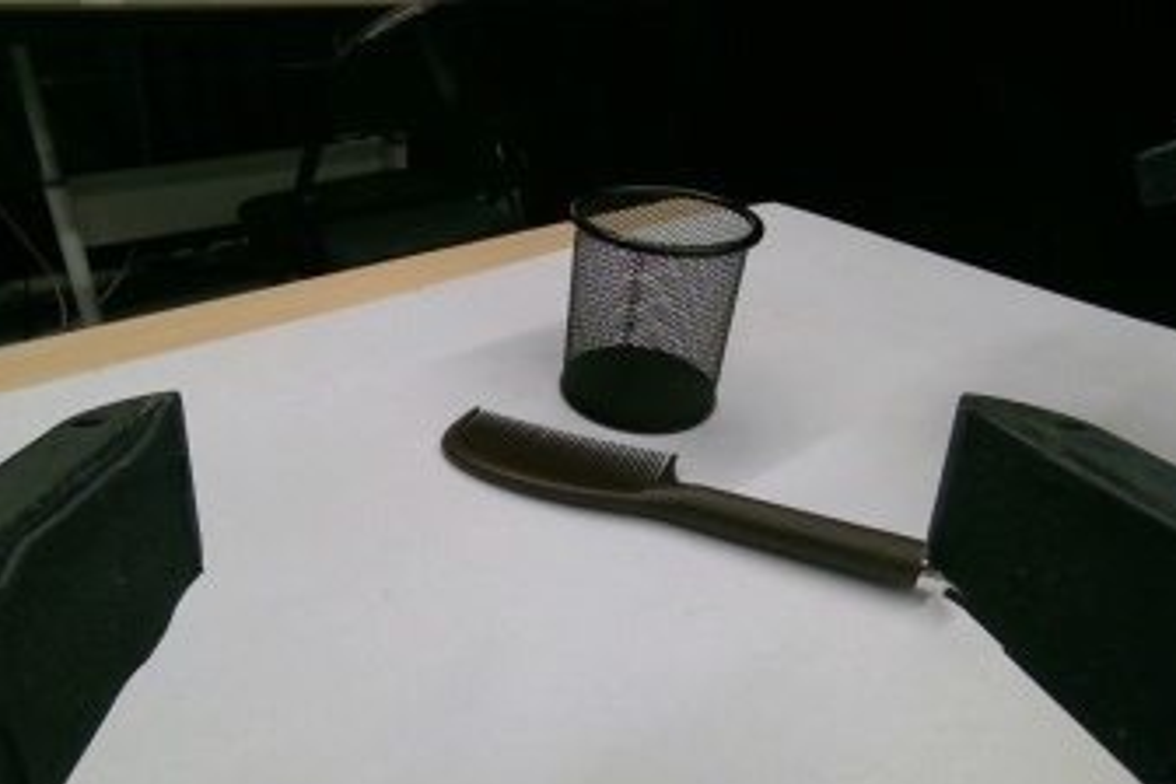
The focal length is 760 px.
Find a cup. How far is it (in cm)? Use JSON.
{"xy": [645, 348], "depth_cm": 35.6}
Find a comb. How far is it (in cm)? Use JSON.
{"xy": [568, 467], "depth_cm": 34.4}
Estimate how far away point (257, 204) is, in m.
1.290
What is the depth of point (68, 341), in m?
0.471
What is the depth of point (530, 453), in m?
0.353
